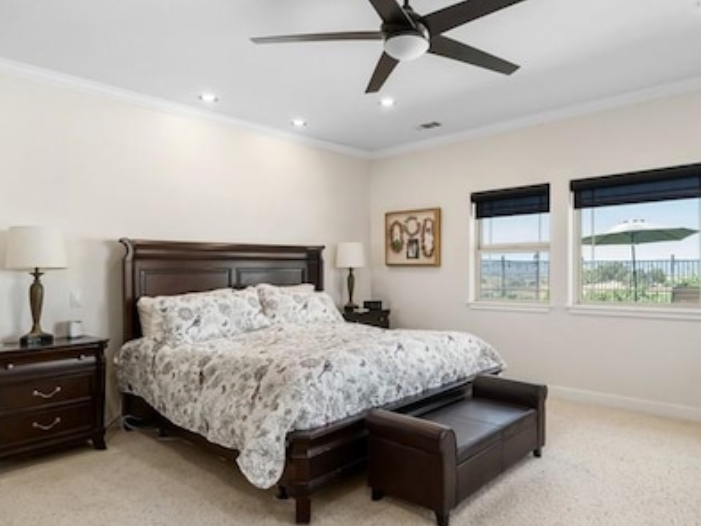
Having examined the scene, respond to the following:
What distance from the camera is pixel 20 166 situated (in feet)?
13.0

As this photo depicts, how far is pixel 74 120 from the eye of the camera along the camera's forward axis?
422 cm

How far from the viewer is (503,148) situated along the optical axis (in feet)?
16.8

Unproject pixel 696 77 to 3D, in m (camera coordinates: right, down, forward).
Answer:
(2.85, -1.52, 3.77)

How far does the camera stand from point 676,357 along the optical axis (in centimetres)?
382

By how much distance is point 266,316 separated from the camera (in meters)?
4.44

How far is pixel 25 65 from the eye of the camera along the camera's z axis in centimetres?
398

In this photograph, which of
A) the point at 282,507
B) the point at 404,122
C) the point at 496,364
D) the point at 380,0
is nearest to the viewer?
the point at 380,0

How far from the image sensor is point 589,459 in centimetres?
308

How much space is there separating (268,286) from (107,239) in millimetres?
1413

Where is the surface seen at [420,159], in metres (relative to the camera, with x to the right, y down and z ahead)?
(0.89, -1.25, 5.94)

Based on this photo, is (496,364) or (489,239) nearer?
(496,364)

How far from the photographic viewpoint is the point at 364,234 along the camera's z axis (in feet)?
21.1

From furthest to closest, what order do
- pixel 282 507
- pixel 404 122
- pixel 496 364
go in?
pixel 404 122, pixel 496 364, pixel 282 507

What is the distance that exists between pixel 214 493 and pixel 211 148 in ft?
10.9

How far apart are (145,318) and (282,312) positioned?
3.67 ft

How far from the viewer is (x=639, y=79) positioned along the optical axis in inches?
152

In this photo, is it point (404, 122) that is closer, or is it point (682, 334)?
point (682, 334)

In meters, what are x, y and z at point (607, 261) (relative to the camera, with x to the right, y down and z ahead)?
(2.50, -0.01, 4.43)

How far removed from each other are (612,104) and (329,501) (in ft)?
13.5

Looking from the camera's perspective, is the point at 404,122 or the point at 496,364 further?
the point at 404,122

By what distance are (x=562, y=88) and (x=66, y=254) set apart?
433 centimetres

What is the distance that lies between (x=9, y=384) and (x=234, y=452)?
1599 millimetres
